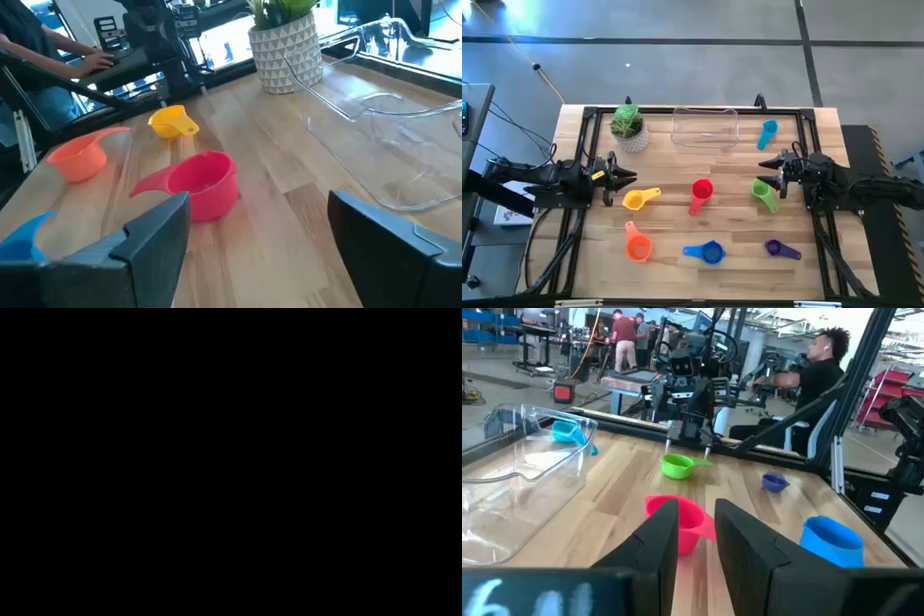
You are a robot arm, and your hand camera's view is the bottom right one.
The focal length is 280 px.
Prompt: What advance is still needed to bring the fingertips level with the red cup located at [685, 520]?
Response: ~23.4 centimetres.

